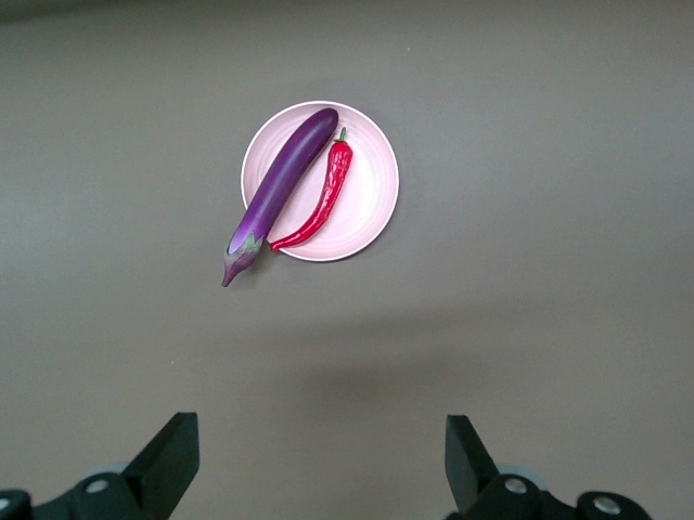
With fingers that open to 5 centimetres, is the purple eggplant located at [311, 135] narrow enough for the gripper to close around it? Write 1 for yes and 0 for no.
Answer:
1
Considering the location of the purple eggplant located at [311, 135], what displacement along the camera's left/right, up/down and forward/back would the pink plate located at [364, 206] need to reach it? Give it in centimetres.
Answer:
Left 6.5 centimetres, up 7.9 centimetres, back 3.7 centimetres.
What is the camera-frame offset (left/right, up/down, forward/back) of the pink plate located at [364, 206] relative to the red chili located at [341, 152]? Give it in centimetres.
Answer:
Right 3.0 centimetres, down 6.3 centimetres, forward 2.3 centimetres.
